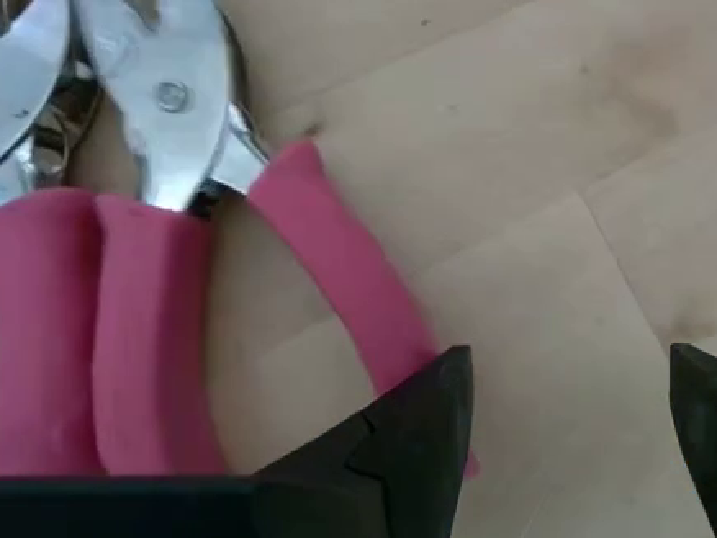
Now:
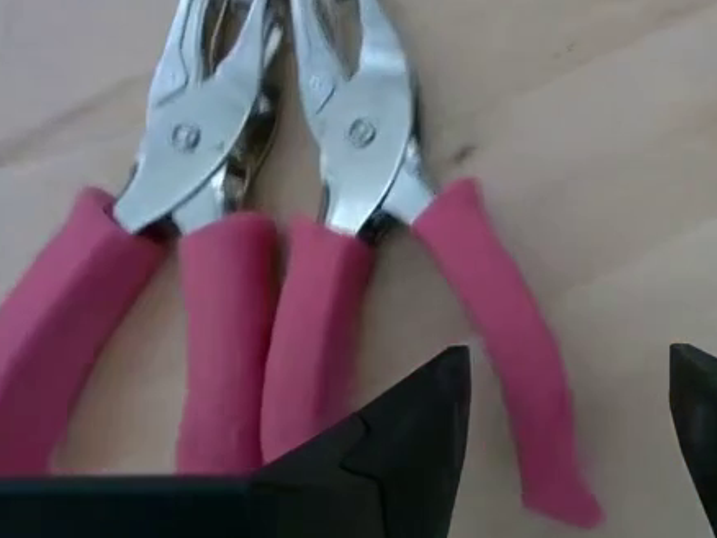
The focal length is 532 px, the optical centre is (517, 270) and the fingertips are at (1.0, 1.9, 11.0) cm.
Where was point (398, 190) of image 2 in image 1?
[229, 159]
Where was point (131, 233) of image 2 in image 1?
out of view
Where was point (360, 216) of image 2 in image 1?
[186, 188]
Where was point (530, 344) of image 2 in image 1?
[398, 323]
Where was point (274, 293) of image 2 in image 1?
[95, 272]
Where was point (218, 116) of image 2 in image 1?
[18, 81]
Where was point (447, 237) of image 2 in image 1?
[287, 206]
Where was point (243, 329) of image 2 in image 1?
[60, 314]
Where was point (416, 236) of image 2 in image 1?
[254, 207]
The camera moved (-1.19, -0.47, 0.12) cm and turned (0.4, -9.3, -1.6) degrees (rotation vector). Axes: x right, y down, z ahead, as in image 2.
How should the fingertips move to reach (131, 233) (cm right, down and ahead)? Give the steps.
Same point in image 1: out of view, so can't triangulate
Estimated depth ≈ 11.0 cm
Right of the camera = (x - centre x) · depth / focal length = (131 - 517) · 11.0 / 532 = -8.0 cm
Down from the camera = (y - centre y) · depth / focal length = (233 - 270) · 11.0 / 532 = -0.8 cm
Offset = (right, down, depth) - fingertips = (-8.0, -0.8, 11.0) - (1.0, 1.9, 11.0) = (-9.0, -2.7, 0.0) cm
Between the fingers? no
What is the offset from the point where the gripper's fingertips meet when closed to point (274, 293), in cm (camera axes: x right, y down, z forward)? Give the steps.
Same point in image 1: (95, 272)
Lens distortion: small
With the camera's turn undone = (95, 272) rotated by (-0.4, 9.3, 1.6) degrees = (221, 266)
Disparity in x = 221 - 274 = -53 px
Pixels from centre = 221 - 517 = -296 px
Depth = (focal length · move right - pixels from centre · move ahead) / disparity = (532 · (-1.19) - (-296) · 0.12) / (-53) = (-633.08 - (-35.52)) / (-53) = -597.56 / (-53) = 11.3 cm
Right of the camera = (x - centre x) · depth / focal length = (274 - 517) · 11.3 / 532 = -5.2 cm
Down from the camera = (y - centre y) · depth / focal length = (293 - 270) · 11.3 / 532 = 0.5 cm
Offset = (right, down, depth) - fingertips = (-5.2, 0.5, 11.3) - (1.0, 1.9, 11.0) = (-6.2, -1.4, 0.3) cm
Between the fingers? no
